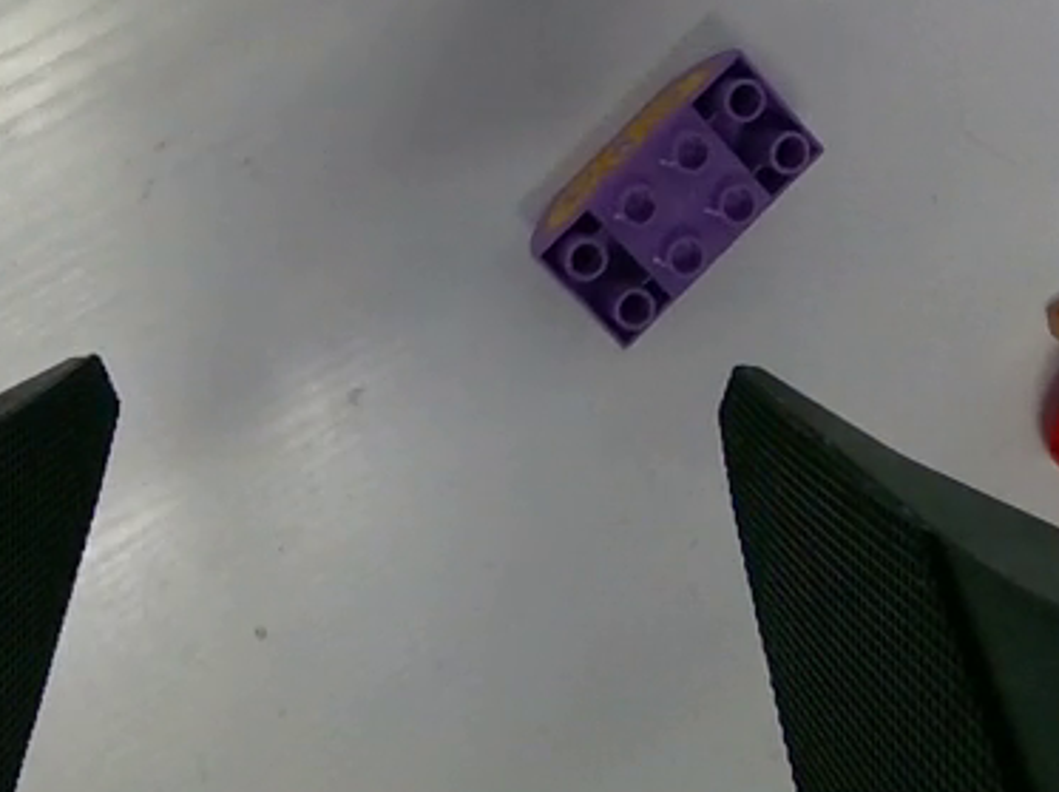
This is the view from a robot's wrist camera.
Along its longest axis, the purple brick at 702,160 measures 5.9 centimeters.
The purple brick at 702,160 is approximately 3.5 centimeters in width.
